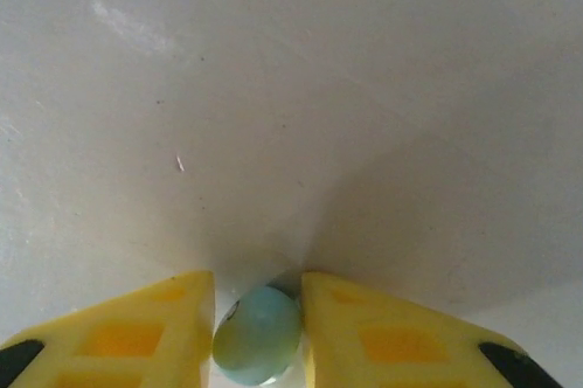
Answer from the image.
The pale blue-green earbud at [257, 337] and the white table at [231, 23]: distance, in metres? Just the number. 0.054
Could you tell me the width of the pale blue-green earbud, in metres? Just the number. 0.016
